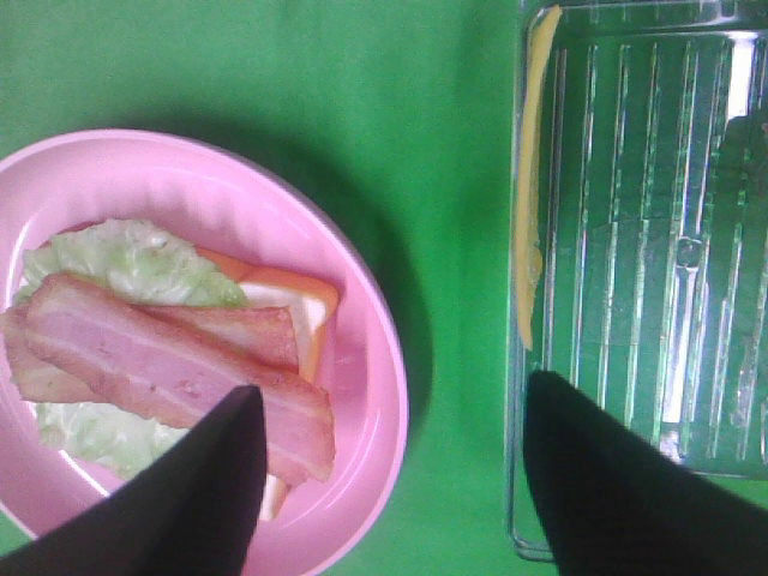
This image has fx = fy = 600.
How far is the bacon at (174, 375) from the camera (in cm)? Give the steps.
Physical size ≈ 14.0 cm
Edge pixels: (28, 309), (334, 448)
Size in pixels = √((334 - 28)² + (448 - 309)²) = 336 px
Distance = focal length × physical size / size in pixels = 600 × 14.0 / 336 = 25.0 cm
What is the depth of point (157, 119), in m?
0.254
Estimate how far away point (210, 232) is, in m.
0.254
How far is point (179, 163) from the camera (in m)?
0.243
